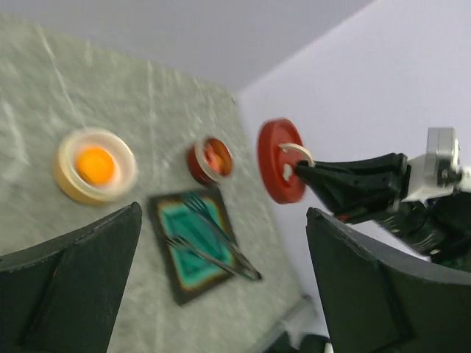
Query: Horizontal alignment with the red lid near <285, 187> requires moving which way, left or right?
Result: Right.
Query: Would a 10 centimeters advance of the TCP along its approach vector fall short of the red lid near <285, 187>?
Result: Yes.
